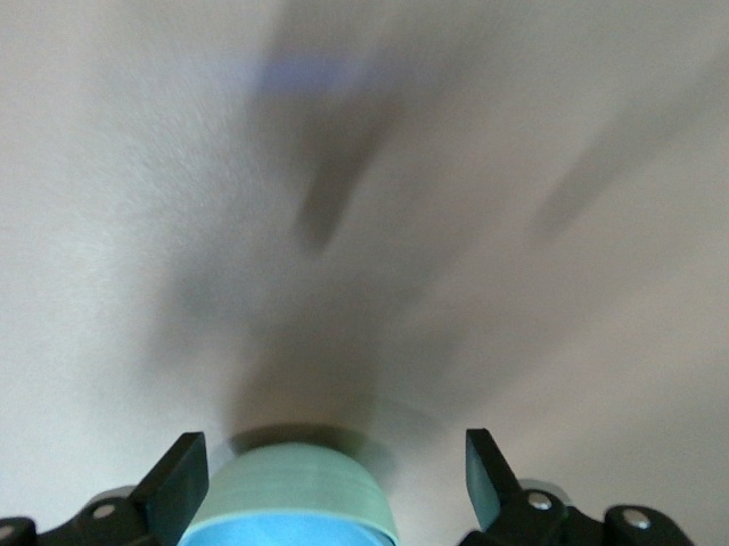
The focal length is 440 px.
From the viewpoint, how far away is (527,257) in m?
0.188

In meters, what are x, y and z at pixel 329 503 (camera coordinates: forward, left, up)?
(0.236, 0.020, -0.123)

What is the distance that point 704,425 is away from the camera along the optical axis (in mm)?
279

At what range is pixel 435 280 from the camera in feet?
0.642

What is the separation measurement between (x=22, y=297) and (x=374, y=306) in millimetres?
159

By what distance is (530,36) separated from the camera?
0.438 feet

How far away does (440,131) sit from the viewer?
0.152 m

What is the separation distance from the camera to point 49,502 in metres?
0.324

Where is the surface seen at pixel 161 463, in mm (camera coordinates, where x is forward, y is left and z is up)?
(125, 59, -54)

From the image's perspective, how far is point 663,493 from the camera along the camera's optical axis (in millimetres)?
335

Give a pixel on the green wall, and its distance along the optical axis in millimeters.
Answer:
(299, 487), 240 millimeters

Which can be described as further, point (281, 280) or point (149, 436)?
point (149, 436)

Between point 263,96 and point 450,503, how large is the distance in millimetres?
324

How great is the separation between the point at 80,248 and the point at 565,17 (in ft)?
0.641

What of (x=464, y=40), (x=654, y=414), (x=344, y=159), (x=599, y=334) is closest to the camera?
(x=464, y=40)

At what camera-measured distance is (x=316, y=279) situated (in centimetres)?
19.4

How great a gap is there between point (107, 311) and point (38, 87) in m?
0.101
